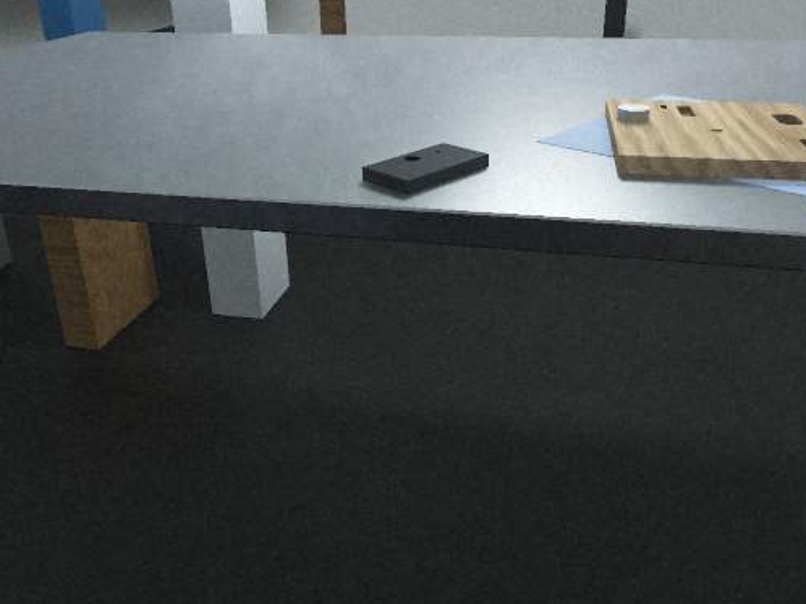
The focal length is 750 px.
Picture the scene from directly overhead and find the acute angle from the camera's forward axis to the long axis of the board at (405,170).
46 degrees

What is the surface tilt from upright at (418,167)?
89 degrees

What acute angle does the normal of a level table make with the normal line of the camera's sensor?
62 degrees

